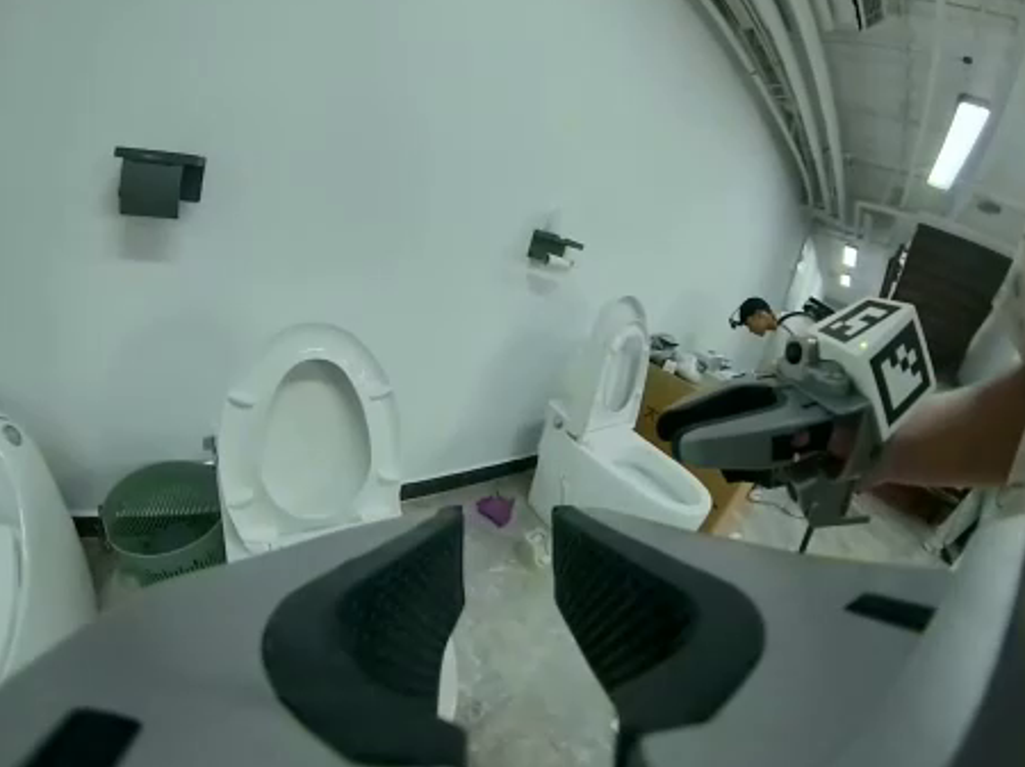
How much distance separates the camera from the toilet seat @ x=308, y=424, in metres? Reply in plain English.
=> Seen from the camera, the toilet seat @ x=308, y=424 lies at a depth of 0.626 m.
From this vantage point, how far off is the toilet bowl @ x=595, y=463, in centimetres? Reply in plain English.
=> In camera coordinates, the toilet bowl @ x=595, y=463 has a depth of 119.4 cm.
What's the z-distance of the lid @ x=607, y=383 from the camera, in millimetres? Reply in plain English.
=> The lid @ x=607, y=383 is at a depth of 1282 mm.
